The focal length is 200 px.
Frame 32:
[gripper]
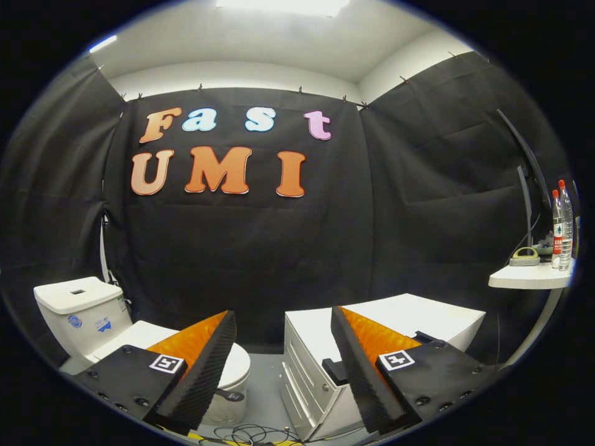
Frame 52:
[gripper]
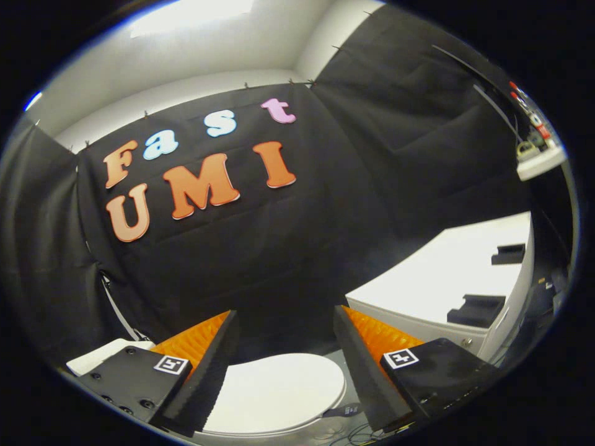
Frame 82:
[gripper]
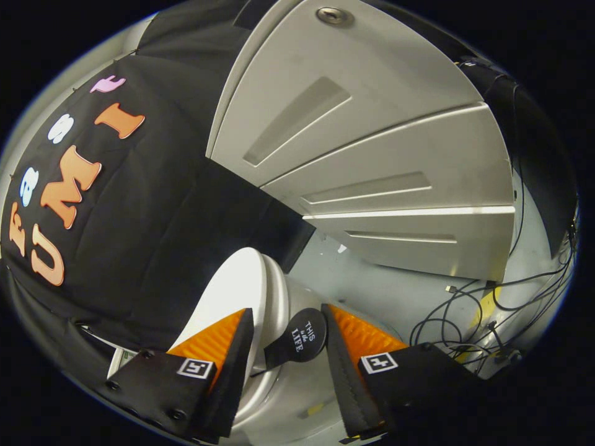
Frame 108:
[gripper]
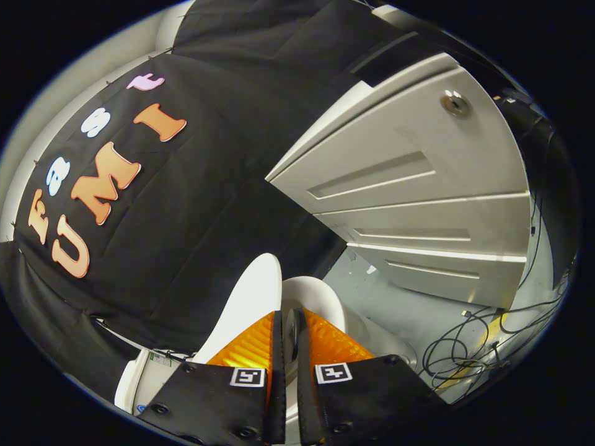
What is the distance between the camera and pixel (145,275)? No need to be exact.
Somewhere near 749mm.
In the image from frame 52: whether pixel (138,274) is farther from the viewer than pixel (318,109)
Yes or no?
no
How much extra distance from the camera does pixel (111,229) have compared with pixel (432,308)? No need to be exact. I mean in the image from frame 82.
244mm behind.
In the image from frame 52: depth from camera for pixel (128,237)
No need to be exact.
I'd say 831mm.
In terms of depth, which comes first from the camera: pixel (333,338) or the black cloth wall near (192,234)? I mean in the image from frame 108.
Pixel (333,338) is the nearer one.
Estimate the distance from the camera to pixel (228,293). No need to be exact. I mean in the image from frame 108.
About 939mm from the camera.
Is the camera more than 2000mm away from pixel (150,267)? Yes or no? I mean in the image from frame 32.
no
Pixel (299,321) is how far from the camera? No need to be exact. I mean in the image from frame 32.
It's roughly 476mm from the lens.
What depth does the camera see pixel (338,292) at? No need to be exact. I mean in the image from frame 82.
It's about 648mm away.
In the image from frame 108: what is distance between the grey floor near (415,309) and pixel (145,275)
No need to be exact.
Best guess: 1131mm.
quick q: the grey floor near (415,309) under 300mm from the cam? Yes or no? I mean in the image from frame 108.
no
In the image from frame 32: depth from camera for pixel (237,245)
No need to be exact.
The camera is 1071mm from pixel (237,245).
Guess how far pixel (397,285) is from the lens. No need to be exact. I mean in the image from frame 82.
494mm from the camera.
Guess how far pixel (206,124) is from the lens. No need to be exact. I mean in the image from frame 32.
Somewhere near 1076mm.
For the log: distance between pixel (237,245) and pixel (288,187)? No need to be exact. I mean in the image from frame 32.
Roughly 473mm in a straight line.
